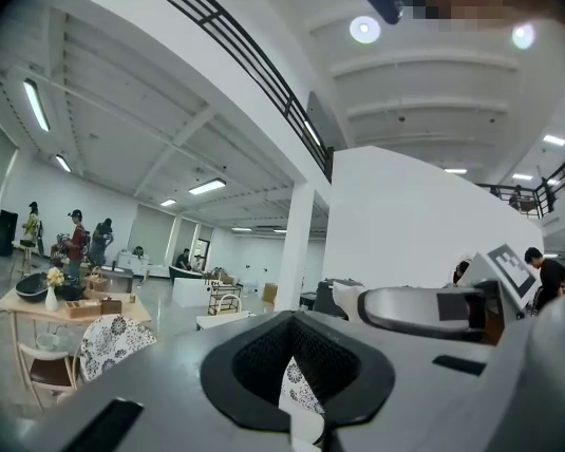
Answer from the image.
which one closer to camera, pixel column 189, row 318 or pixel column 173, row 281? Tell me briefly.
The closer one is pixel column 189, row 318.
Looking at this photo, is pixel column 209, row 281 farther from the camera than pixel column 201, row 134?
yes
Is the gap between the camera and pixel column 276, row 271 smaller than 10 meters?
yes
What's the range from the camera to pixel column 356, row 126? Tell me briefly.
Approximately 4.57 meters.
Distance of pixel column 253, row 299 from the lens? Tell me briefly.
Somewhere near 4.64 meters.
What's the 3D distance pixel column 253, row 299 to pixel column 276, row 271? Tell me briefly.
Estimated: 1.16 meters.
